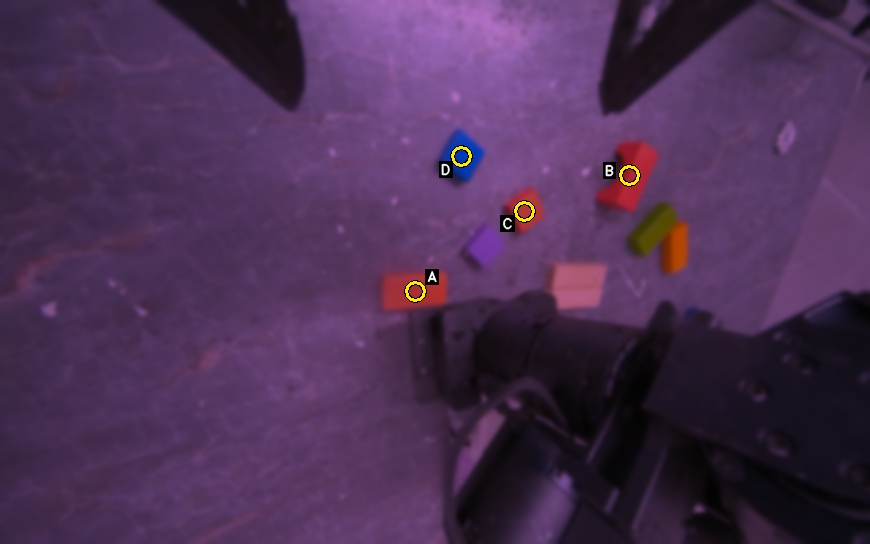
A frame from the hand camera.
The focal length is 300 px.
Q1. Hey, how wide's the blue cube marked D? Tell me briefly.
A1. The blue cube marked D: about 32 millimeters.

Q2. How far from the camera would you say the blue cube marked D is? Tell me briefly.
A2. Maybe 260 millimeters.

